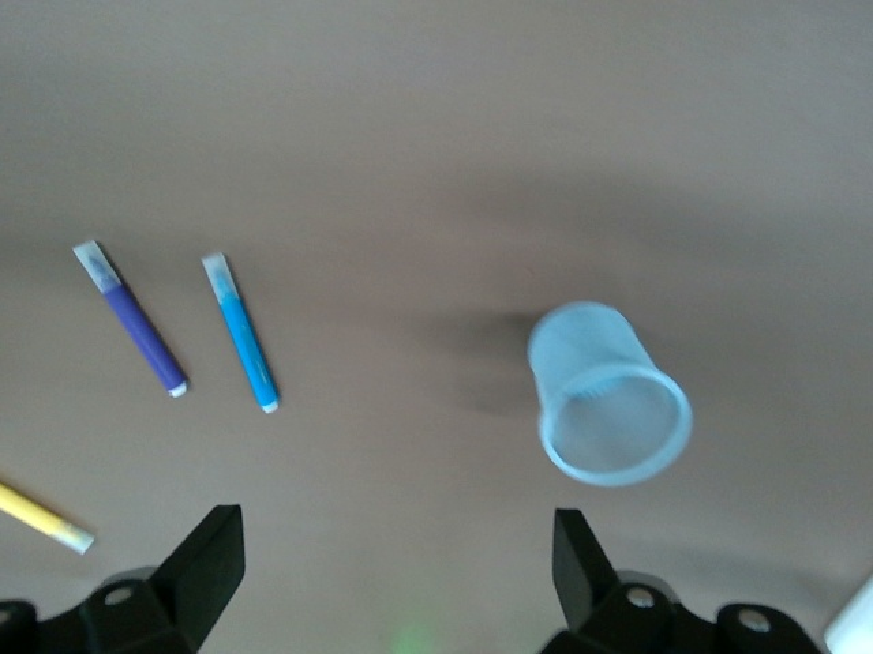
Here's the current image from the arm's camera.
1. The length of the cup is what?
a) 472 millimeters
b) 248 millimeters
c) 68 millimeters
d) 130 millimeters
d
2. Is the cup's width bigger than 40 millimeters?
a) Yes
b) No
a
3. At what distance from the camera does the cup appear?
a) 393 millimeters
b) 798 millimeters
a
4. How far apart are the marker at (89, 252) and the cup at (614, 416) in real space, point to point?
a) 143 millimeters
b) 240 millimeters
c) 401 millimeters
c
